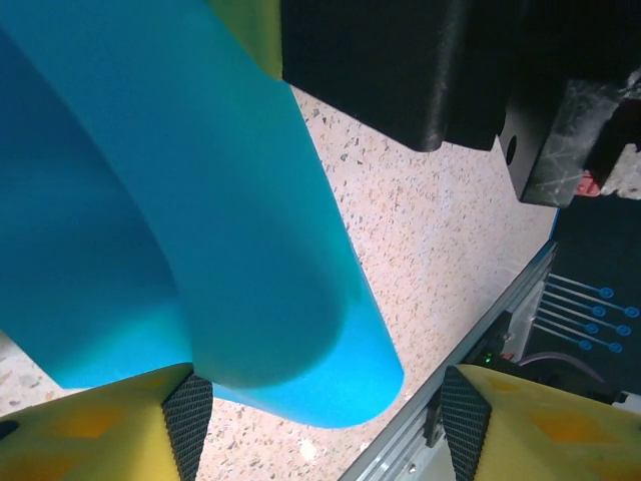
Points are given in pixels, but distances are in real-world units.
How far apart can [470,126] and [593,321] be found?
0.728 metres

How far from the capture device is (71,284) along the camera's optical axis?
0.093 m

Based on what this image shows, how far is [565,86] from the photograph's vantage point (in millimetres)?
60

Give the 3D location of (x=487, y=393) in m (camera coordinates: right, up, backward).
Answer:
(0.031, -0.029, -0.073)

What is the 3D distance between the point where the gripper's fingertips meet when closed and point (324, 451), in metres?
0.177

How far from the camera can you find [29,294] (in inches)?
3.47

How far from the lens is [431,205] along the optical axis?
244 millimetres

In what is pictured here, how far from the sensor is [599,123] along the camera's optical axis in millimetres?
61

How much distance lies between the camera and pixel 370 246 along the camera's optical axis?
205 millimetres

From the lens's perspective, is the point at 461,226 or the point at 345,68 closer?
the point at 345,68

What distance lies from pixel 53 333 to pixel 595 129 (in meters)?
0.120

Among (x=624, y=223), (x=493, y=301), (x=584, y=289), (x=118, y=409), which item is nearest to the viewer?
(x=118, y=409)

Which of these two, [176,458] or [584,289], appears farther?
[584,289]

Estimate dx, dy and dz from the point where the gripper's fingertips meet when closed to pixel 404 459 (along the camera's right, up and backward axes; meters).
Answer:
(0.080, -0.177, -0.280)

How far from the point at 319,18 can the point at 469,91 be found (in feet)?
0.104

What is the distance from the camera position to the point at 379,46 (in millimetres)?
69

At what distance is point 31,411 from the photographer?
0.218 ft

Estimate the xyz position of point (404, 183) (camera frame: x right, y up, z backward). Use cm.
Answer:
(4.5, 3.0, -21.1)

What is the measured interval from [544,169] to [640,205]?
0.643 m

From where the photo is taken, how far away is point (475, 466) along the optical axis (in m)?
0.074

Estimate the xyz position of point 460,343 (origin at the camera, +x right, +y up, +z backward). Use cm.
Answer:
(14.6, -10.8, -40.6)

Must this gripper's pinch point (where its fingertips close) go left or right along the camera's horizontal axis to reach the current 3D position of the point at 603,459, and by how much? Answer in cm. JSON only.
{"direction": "right", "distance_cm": 3.9}

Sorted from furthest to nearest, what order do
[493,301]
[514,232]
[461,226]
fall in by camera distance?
[493,301]
[514,232]
[461,226]

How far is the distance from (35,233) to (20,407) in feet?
0.162

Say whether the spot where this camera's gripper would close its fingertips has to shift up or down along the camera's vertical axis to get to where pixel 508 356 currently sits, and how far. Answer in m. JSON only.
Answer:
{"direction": "down", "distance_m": 0.153}

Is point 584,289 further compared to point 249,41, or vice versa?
point 584,289
